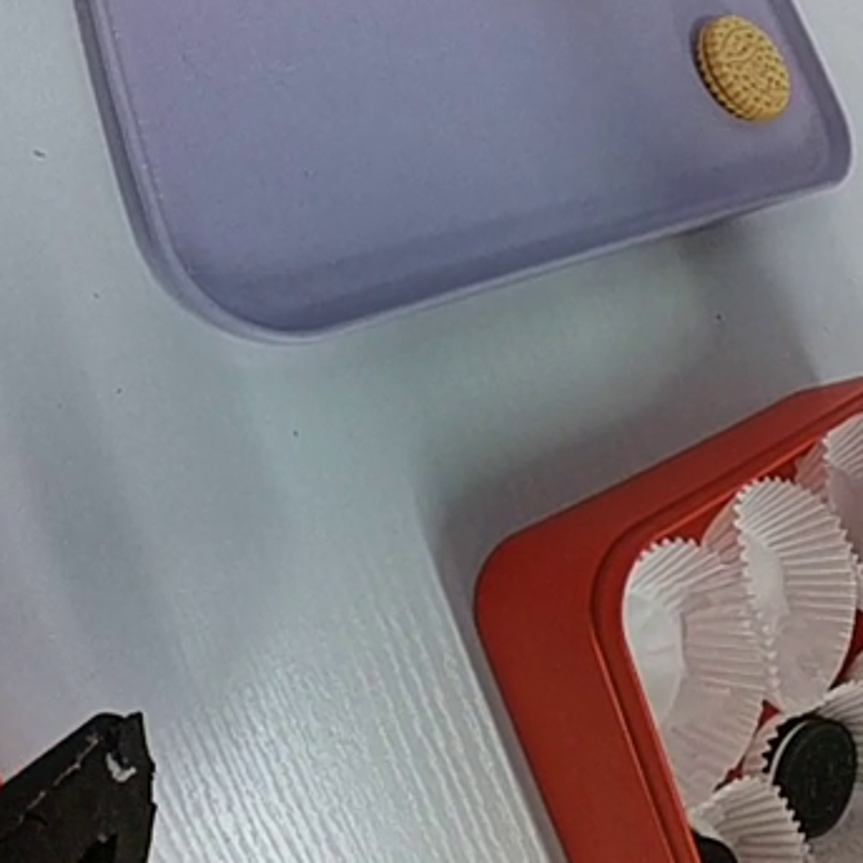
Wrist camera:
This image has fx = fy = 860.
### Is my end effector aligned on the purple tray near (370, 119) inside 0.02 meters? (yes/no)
No.

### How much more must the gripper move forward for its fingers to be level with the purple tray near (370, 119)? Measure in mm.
183 millimeters.

